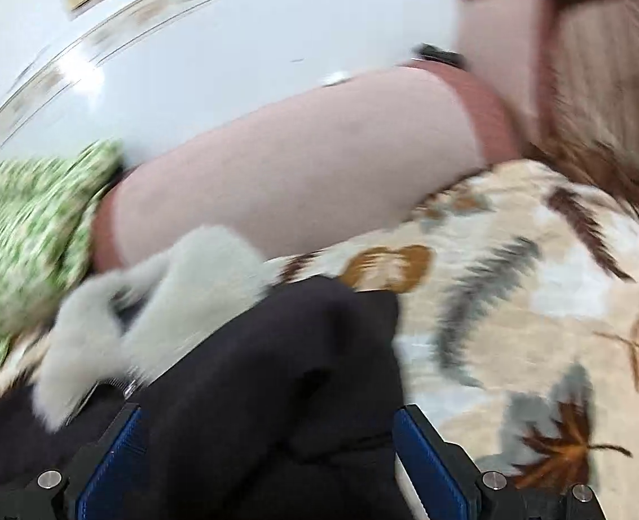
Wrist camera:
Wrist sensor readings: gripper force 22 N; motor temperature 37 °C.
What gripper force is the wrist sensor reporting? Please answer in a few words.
22 N of force

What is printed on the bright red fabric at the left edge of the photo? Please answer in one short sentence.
The patterned fabric at the left edge is green and white, not bright red.

Estimate how far the spot at pixel x=520, y=330 lies from the spot at pixel x=444, y=300 in the physical scene. Report lengths in cm.
Around 8.6 cm.

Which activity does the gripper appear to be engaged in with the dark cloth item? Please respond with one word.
Tidying

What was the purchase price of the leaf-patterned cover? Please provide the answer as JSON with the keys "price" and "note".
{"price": null, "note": "The price cannot be determined from the photo."}

Say the depth of the spot at pixel x=520, y=330. Report lengths in cm.
Around 25.9 cm.

